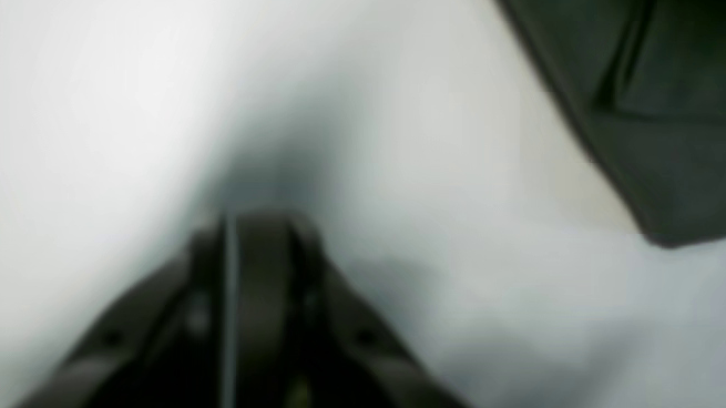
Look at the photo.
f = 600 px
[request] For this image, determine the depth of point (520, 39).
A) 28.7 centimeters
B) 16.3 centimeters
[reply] B)
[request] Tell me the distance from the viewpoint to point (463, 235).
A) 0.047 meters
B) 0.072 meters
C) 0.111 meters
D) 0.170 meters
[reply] D)
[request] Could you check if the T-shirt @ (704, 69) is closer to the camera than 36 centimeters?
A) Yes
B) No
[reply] A)
